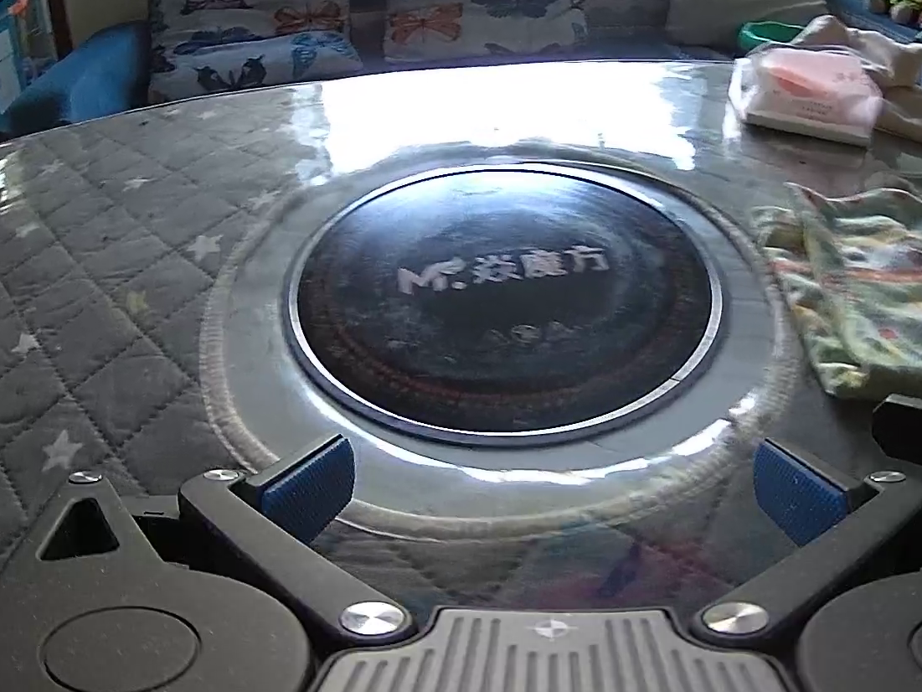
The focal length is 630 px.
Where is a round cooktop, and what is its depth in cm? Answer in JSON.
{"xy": [506, 304], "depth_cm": 32.2}
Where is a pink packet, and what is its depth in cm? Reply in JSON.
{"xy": [807, 95], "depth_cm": 49.9}
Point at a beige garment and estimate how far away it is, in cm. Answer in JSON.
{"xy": [903, 86], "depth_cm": 58.3}
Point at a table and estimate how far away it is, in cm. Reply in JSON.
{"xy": [91, 245], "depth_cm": 34.0}
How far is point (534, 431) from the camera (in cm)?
25.6
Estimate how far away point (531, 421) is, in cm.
26.0
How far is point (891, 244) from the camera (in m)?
0.341
